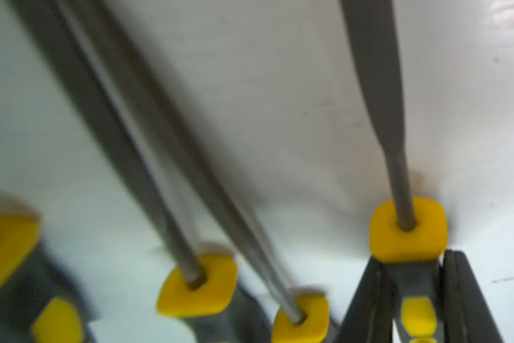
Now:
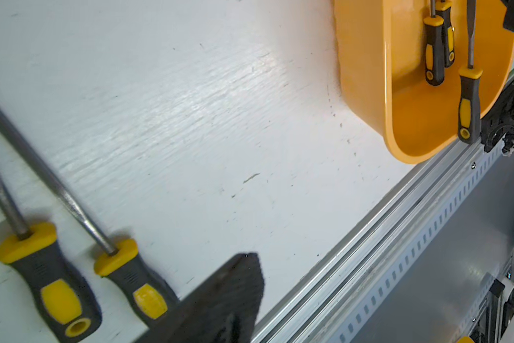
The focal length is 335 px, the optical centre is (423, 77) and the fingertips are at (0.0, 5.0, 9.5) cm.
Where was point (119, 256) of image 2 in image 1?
[303, 332]
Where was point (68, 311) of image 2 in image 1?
out of view
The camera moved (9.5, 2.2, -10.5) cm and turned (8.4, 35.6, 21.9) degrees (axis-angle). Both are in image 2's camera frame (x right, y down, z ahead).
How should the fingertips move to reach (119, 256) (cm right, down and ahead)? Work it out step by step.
Same point in image 1: (303, 332)
Lens distortion: small
Corrected for the turn = (303, 332) rotated by (-8.4, -35.6, -21.9) degrees = (129, 689)
Parallax in y = 689 - 256 = 433 px
Pixels from centre = 689 - 77 = 612 px
Depth = (focal length * move down - pixels from centre * move ahead) / parallax = (335 * 2.2 - 612 * (-10.5)) / 433 = (737 - (-6426)) / 433 = 7163 / 433 = 16.5 cm
Right of the camera: about -15.0 cm
Down from the camera: about 8.2 cm
Offset = (right, down, depth) - fingertips = (-15.0, 8.2, 16.5) - (0.0, 5.0, 9.5) = (-15.0, 3.2, 7.0) cm
Between the fingers? no
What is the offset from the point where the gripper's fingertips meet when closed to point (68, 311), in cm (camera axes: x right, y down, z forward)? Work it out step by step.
Same point in image 1: out of view, so can't triangulate
Depth by eye: about 15.2 cm
Right of the camera: about -16.2 cm
Down from the camera: about 10.0 cm
Offset = (right, down, depth) - fingertips = (-16.2, 10.0, 15.2) - (0.0, 5.0, 9.5) = (-16.2, 5.0, 5.7) cm
Between the fingers? no
